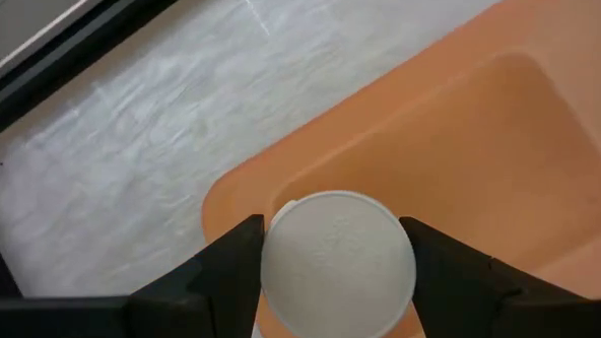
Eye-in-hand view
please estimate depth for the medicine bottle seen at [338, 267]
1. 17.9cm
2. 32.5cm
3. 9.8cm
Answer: 3
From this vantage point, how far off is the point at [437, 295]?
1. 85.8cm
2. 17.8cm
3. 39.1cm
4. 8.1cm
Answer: 4
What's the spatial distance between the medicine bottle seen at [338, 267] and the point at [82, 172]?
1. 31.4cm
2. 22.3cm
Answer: 2
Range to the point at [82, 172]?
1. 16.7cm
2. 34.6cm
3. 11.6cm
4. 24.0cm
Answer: 4
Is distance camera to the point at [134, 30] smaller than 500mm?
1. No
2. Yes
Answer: 2
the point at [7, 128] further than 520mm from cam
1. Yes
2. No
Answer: 2
